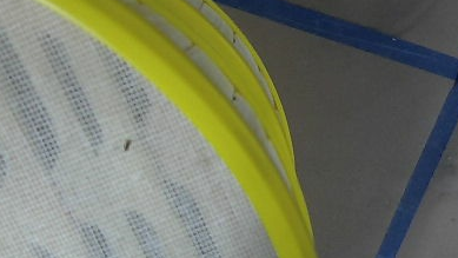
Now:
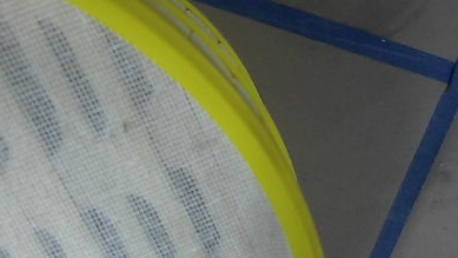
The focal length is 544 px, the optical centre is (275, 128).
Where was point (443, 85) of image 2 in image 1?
[451, 82]
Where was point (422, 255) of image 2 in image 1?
[430, 245]
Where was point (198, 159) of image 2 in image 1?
moved
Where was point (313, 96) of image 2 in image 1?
[327, 92]
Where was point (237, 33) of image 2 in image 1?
[254, 32]
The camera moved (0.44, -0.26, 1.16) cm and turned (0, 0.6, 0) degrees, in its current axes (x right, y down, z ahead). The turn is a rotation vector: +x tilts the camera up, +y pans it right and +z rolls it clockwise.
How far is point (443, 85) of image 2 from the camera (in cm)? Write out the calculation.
Same point in image 1: (451, 82)
Lens distortion: small
Without the rotation = (451, 82) rotated by (0, -0.6, 0) degrees = (445, 82)
Parallax in y = 82 − 85 = -3 px, too small to triangulate
Depth by eye ≈ 24.2 cm
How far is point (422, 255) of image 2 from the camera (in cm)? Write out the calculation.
Same point in image 1: (430, 245)
Lens distortion: small
Without the rotation = (430, 245) rotated by (0, -0.6, 0) degrees = (424, 245)
Parallax in y = 245 − 255 = -10 px
Pixels from centre = 245 − 128 = 117 px
Depth = (focal length × move down − pixels from centre × move ahead) / parallax = (544 × (-0.26) − 117 × 1.16) / (-10) = (-141.44 − 135.72) / (-10) = -277.16 / (-10) = 27.7 cm
